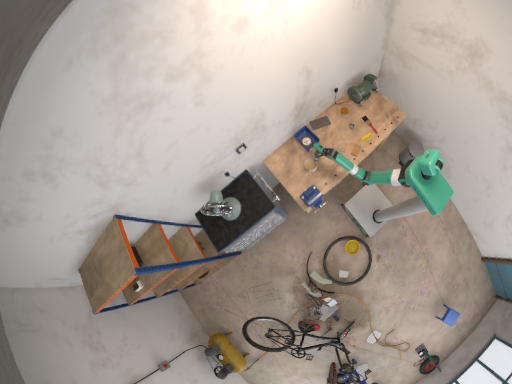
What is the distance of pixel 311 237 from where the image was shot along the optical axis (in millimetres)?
2426

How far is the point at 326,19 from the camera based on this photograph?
0.841 metres

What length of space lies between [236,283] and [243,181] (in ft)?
5.251

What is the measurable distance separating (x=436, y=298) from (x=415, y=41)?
3140 millimetres

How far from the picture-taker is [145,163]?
3.311 feet

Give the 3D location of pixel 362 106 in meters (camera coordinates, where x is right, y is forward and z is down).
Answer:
(1.083, 1.681, -0.869)

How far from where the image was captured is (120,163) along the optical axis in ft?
2.892

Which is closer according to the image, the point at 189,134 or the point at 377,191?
the point at 189,134

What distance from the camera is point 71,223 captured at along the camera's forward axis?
0.873m

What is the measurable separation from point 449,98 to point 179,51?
88.87 inches

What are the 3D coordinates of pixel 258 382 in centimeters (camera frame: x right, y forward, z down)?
(4.0, 210.9, 303.2)

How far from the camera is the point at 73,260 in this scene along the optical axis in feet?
3.598

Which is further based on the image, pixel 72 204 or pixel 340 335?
pixel 340 335

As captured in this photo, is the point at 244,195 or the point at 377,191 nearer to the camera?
the point at 244,195

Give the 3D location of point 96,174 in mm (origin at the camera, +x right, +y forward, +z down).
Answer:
(-847, 809, -93)

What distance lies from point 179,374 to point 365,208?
9.974 feet

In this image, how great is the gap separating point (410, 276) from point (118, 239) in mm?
3179

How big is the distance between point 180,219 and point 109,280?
2.937 feet

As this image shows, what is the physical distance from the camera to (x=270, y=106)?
1.300 metres

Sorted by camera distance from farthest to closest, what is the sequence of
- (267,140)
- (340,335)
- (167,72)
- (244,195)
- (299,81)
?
(340,335) > (244,195) > (267,140) > (299,81) > (167,72)

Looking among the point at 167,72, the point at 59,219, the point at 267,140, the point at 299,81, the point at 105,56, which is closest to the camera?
the point at 105,56

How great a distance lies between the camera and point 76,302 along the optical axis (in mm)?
1226

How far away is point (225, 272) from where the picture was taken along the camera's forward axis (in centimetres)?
266.4
